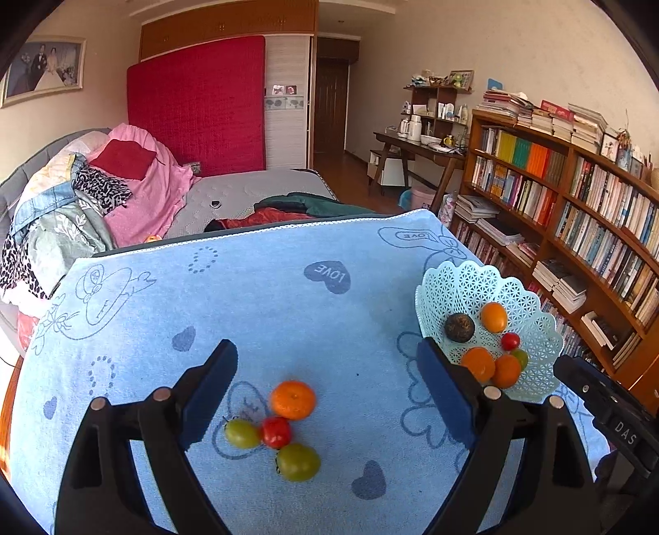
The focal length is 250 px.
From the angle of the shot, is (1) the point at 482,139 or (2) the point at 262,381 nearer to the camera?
(2) the point at 262,381

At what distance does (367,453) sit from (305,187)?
173.9 centimetres

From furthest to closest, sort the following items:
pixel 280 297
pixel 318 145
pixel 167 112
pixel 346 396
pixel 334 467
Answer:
pixel 318 145 > pixel 167 112 > pixel 280 297 > pixel 346 396 > pixel 334 467

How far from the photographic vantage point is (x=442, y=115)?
1.677 meters

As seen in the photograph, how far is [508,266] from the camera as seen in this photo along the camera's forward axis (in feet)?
4.247

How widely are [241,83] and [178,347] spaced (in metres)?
2.975

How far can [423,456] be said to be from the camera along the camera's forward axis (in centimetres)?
17.3

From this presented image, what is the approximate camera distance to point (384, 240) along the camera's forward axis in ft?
1.459

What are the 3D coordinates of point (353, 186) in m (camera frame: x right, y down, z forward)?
(0.329, -1.051, 2.979)

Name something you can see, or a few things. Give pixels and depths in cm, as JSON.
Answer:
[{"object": "basket", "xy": [531, 329], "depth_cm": 25.5}, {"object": "blue towel", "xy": [268, 312], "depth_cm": 30.4}]

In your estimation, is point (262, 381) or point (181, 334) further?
point (181, 334)

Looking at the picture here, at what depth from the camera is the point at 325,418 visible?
0.206 meters

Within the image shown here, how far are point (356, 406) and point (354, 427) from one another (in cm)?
2.2

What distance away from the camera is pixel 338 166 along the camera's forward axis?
3.812 m

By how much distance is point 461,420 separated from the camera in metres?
0.064

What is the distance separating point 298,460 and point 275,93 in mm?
3430

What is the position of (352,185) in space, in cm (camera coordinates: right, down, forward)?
(32.6, -109.0, 304.3)

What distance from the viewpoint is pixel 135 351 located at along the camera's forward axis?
0.748 ft
